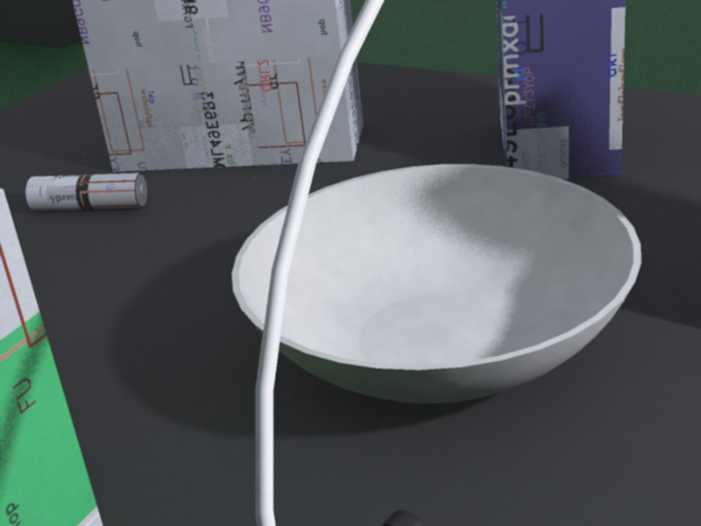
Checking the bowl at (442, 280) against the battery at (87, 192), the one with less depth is the bowl.
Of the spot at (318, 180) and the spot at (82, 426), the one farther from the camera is the spot at (318, 180).
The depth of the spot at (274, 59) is 64.4cm.
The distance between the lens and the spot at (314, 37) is 63.4cm.
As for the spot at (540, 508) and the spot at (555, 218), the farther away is the spot at (555, 218).
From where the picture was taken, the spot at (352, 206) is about 53.5cm away.
